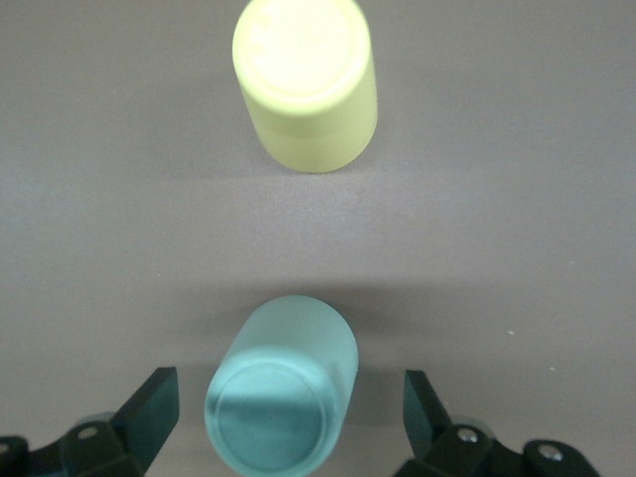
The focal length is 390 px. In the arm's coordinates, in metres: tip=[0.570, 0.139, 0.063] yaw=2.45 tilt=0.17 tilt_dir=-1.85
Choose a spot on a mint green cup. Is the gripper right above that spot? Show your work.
Mint green cup: at (281, 387)
Spot straight below the gripper: (295, 380)
Error right in the image ≈ -0.004 m
Error up in the image ≈ 0.000 m
Image right, in the arm's axes = (cos(yaw), sin(yaw)) = (cos(2.45), sin(2.45)) = (-0.770, 0.638)
Image up, in the arm's axes = (-sin(yaw), cos(yaw)) = (-0.638, -0.770)
Move = error right × image right + error up × image up = -0.004 × (-0.770, 0.638) + 0.000 × (-0.638, -0.770) = (0.003, -0.003) m
New position = tip + move = (0.570, 0.139) + (0.003, -0.003) = (0.573, 0.136) m
Length of the move = √(0.003² + (-0.003)²) = 0.004 m
Lined up (within 0.02 m)? 0.004 < 0.02, so yes
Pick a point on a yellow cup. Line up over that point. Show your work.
Yellow cup: at (301, 52)
Spot straight below the gripper: (295, 380)
Error right in the image ≈ 0.006 m
Error up in the image ≈ 0.134 m
Image right, in the arm's axes = (cos(yaw), sin(yaw)) = (cos(2.45), sin(2.45)) = (-0.770, 0.638)
Image up, in the arm's axes = (-sin(yaw), cos(yaw)) = (-0.638, -0.770)
Move = error right × image right + error up × image up = 0.006 × (-0.770, 0.638) + 0.134 × (-0.638, -0.770) = (-0.090, -0.099) m
New position = tip + move = (0.570, 0.139) + (-0.090, -0.099) = (0.480, 0.040) m
Length of the move = √((-0.090)² + (-0.099)²) = 0.134 m
Lined up already (within 0.02 m)? 0.134 ≥ 0.02, so no
